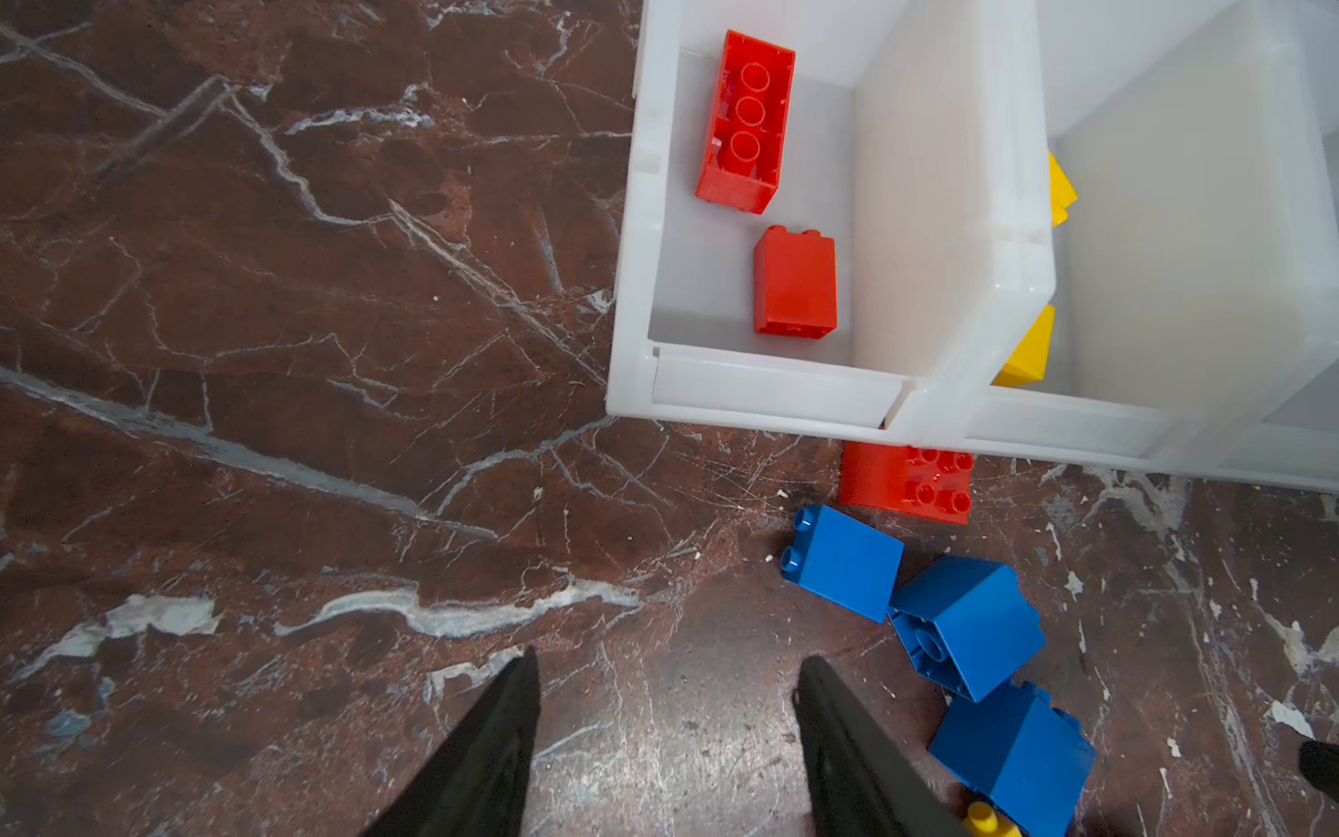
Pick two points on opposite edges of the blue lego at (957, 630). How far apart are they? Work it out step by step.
Real size ≈ 5.3 cm
Edge pixels: (912, 665), (1017, 586)
Apparent size = √((1017 - 912)² + (665 - 586)²) = 131 px
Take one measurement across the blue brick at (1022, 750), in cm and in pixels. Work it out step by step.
Real size ≈ 4.1 cm
Edge pixels: (986, 796), (1056, 708)
Apparent size = √((1056 - 986)² + (796 - 708)²) = 112 px
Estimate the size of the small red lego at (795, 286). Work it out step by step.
Real size ≈ 4.1 cm
Edge pixels: (795, 234), (795, 335)
Apparent size = 335 - 234 = 101 px
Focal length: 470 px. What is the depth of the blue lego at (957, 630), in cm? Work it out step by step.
Depth = focal length · real size / apparent size = 470 · 5.3 / 131 = 19.0 cm
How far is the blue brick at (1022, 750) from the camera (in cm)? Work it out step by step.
Depth = focal length · real size / apparent size = 470 · 4.1 / 112 = 17.2 cm
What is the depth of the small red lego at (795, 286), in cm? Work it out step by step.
Depth = focal length · real size / apparent size = 470 · 4.1 / 101 = 19.1 cm
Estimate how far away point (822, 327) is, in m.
0.200
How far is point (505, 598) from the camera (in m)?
0.178
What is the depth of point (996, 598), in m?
0.180
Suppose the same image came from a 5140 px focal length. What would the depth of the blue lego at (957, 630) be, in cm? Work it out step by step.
Depth = focal length · real size / apparent size = 5140 · 5.3 / 131 = 208.0 cm
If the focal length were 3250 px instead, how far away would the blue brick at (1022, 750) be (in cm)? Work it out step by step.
Depth = focal length · real size / apparent size = 3250 · 4.1 / 112 = 119.0 cm
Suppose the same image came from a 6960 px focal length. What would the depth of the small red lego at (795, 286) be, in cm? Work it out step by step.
Depth = focal length · real size / apparent size = 6960 · 4.1 / 101 = 282.5 cm
